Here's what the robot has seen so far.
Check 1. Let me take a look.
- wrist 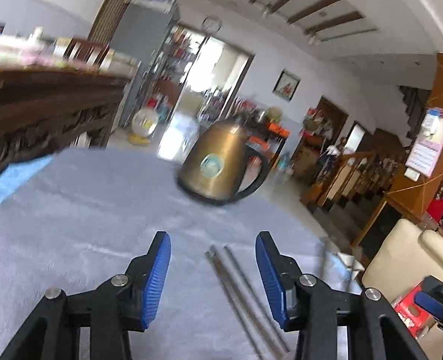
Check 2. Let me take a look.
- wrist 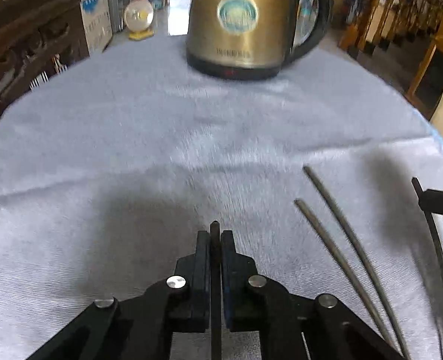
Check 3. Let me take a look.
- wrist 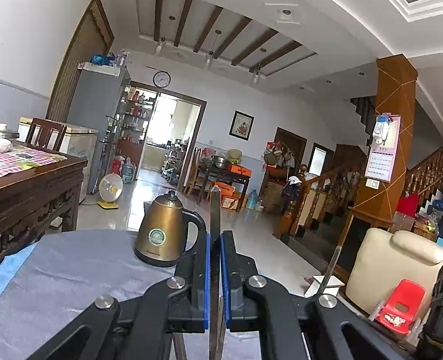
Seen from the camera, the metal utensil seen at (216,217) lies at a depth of 13 centimetres.
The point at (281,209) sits 449 centimetres from the camera.
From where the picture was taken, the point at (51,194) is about 62 centimetres away.
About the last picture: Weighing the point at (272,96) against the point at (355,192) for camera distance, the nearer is the point at (355,192).
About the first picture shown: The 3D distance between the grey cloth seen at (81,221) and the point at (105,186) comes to 13 centimetres.
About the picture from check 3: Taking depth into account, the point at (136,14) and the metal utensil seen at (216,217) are 369 centimetres apart.
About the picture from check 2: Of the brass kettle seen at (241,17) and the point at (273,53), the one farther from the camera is the point at (273,53).
